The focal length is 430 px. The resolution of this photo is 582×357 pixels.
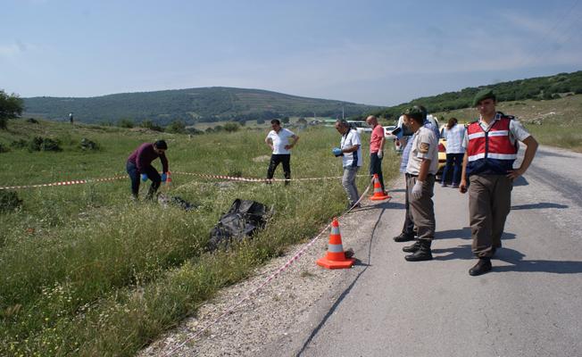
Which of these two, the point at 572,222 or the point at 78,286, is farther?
the point at 572,222

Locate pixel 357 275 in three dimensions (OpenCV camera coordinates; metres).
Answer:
(0.74, 1.08, 4.83)

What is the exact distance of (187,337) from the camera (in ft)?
12.0

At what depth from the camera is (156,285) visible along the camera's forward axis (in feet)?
14.1

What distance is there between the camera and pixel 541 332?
3.37 meters

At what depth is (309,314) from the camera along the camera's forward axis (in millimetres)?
3957

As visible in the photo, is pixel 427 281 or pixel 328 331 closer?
pixel 328 331

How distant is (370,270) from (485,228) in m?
1.33

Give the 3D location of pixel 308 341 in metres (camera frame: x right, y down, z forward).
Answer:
(0.14, 1.31, 3.49)

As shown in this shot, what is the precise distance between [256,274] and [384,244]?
1924 millimetres

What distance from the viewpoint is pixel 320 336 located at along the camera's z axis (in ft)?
11.7

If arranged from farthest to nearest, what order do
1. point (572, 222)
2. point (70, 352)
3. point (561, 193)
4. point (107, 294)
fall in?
point (561, 193)
point (572, 222)
point (107, 294)
point (70, 352)

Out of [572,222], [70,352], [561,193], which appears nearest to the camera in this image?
[70,352]

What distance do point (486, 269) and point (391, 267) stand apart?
3.34 ft

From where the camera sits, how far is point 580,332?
3328mm

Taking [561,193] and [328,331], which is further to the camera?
[561,193]

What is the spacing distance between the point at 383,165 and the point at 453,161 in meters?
3.87

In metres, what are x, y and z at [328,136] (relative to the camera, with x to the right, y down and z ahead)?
(2.39, -2.74, 27.94)

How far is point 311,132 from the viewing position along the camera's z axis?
102ft

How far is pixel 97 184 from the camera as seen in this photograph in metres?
12.9

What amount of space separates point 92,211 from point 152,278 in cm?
408

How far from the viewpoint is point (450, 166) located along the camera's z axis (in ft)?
35.3

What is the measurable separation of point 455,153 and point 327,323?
7788 millimetres
